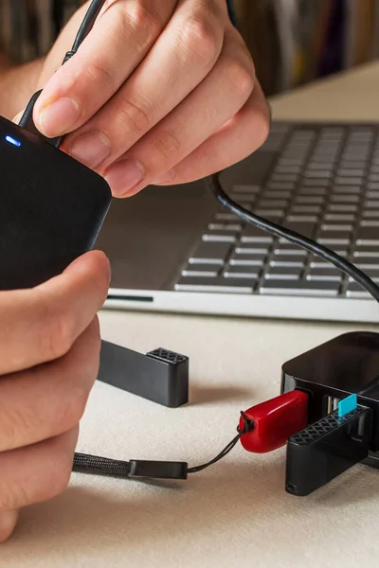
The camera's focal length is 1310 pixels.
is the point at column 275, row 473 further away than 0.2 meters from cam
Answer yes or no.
Yes.

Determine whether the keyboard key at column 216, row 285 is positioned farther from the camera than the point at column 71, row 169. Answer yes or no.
Yes.

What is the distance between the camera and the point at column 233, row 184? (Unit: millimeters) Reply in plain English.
Measured from the camera, the point at column 233, row 184 is 827 millimeters away.

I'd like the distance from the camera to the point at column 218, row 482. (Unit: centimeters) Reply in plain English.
The distance from the camera to the point at column 218, row 482 is 46.9 centimeters.

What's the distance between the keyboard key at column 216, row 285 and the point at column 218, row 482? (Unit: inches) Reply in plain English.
The Euclidean distance from the keyboard key at column 216, row 285 to the point at column 218, row 482 measures 6.7 inches.

